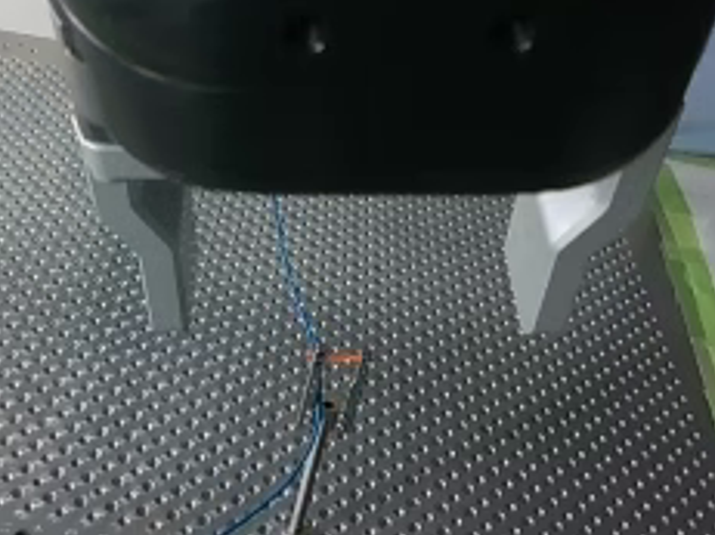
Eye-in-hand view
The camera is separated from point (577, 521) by 26.4 in.
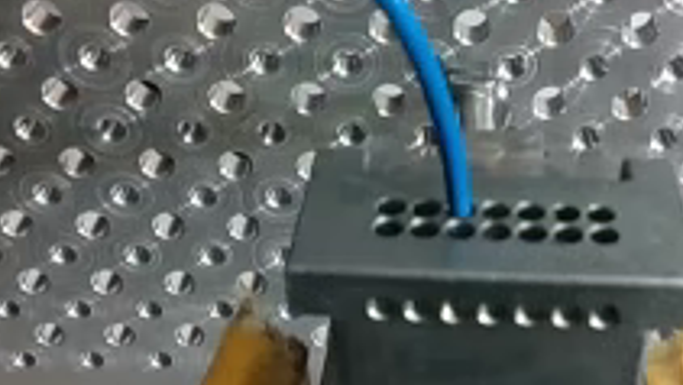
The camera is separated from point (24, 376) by 12.3 in.
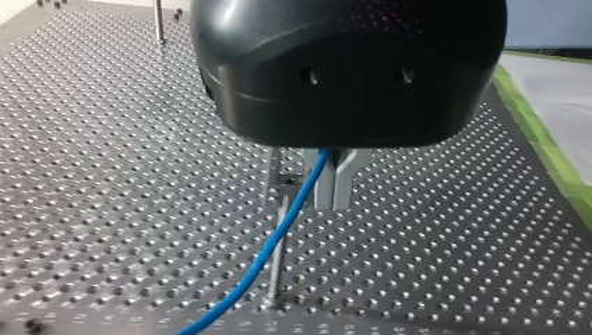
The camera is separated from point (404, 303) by 13.9 in.
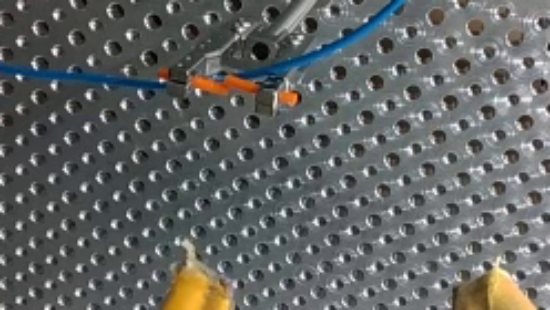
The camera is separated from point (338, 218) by 15.1 in.
